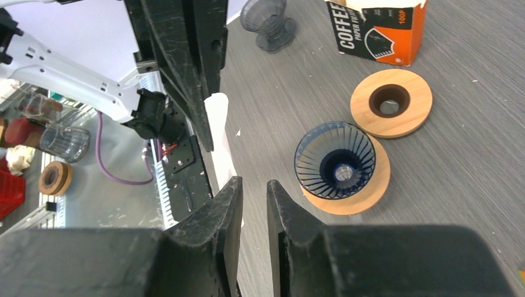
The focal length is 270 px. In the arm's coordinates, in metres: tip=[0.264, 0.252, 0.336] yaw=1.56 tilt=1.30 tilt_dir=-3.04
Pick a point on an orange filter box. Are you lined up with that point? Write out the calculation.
Orange filter box: at (377, 25)
Spot straight below the gripper: (339, 236)
Gap right in the image ≈ 0.110 m
Gap up in the image ≈ 0.293 m
Image right, in the arm's axes = (cos(yaw), sin(yaw)) = (cos(1.56), sin(1.56)) = (0.011, 1.000)
Image up, in the arm's axes = (-sin(yaw), cos(yaw)) = (-1.000, 0.011)
Move = gap right × image right + gap up × image up = 0.110 × (0.011, 1.000) + 0.293 × (-1.000, 0.011) = (-0.292, 0.113) m
New position = tip + move = (0.264, 0.252) + (-0.292, 0.113) = (-0.028, 0.365) m
Distance to move = √((-0.292)² + 0.113²) = 0.313 m
Lined up (within 0.02 m)? 0.313 ≥ 0.02, so no
